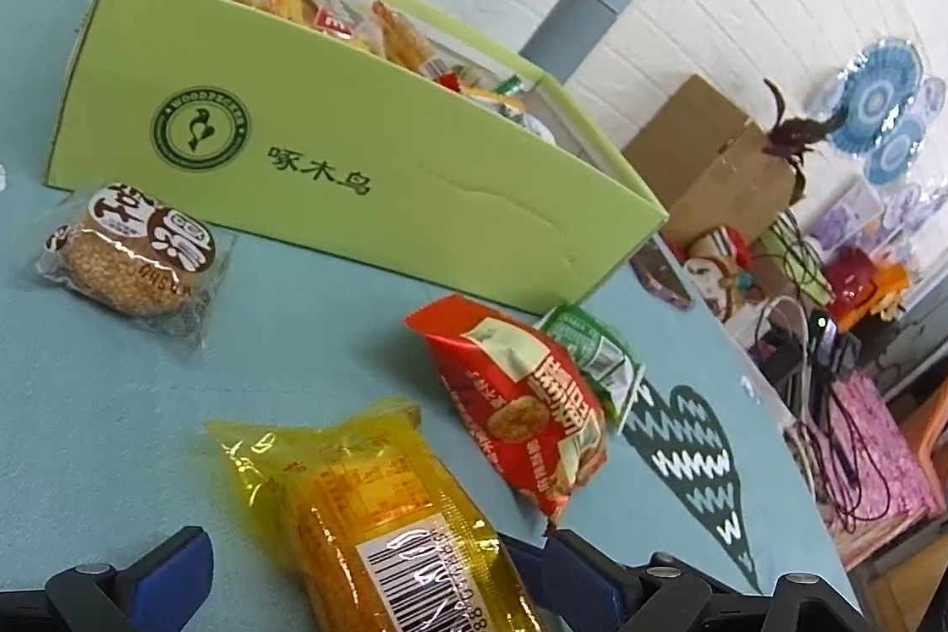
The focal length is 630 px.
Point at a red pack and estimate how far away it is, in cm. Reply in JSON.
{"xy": [523, 398], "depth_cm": 23.4}
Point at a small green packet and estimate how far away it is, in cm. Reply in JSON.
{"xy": [603, 357], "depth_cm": 30.9}
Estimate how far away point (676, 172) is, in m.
0.865
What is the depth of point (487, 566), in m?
0.157
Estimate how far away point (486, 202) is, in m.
0.267
